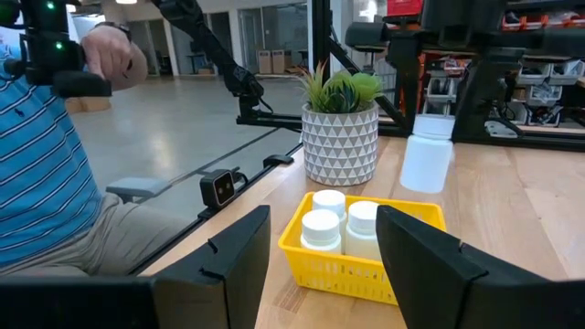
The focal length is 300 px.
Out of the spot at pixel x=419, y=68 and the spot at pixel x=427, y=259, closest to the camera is the spot at pixel x=427, y=259.
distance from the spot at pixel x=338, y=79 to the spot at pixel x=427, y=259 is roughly 43.3 centimetres
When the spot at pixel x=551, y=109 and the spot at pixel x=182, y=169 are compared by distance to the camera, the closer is the spot at pixel x=551, y=109.
